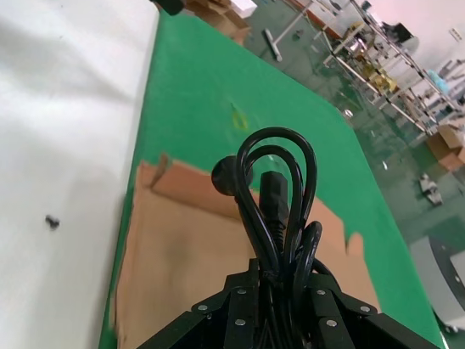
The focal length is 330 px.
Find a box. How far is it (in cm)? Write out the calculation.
Location: (451, 154)
Opposite edges: (436, 133), (461, 165)
Apparent span = √((461 − 436)² + (165 − 133)²) = 41 px
True span ≈ 59.8 cm
Distance = focal length × true span ÷ apparent span = 330 × 59.8 ÷ 41 = 481.3 cm
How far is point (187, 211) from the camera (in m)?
0.390
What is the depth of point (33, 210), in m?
0.291
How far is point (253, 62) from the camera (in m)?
0.789
